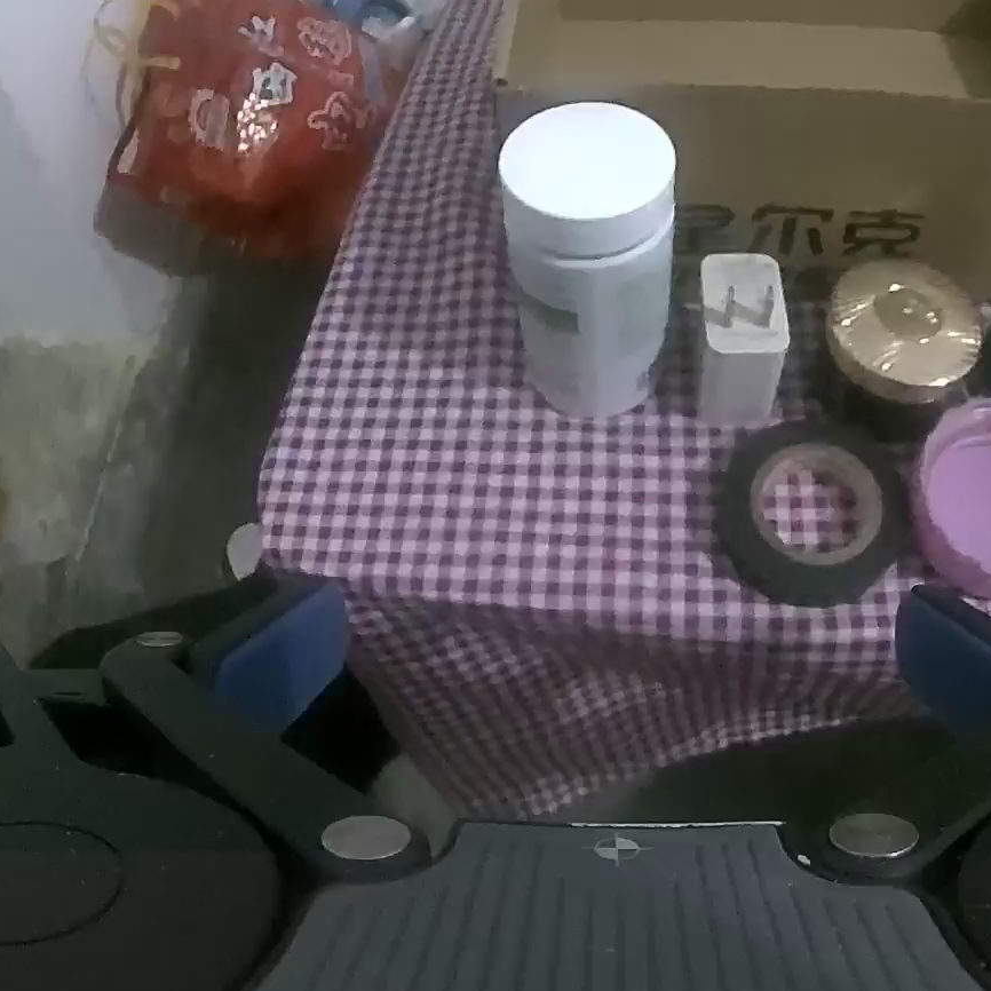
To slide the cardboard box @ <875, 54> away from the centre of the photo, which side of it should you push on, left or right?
Left
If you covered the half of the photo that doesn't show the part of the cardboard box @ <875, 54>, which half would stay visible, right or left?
Right
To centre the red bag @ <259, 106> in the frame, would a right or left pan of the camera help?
Left
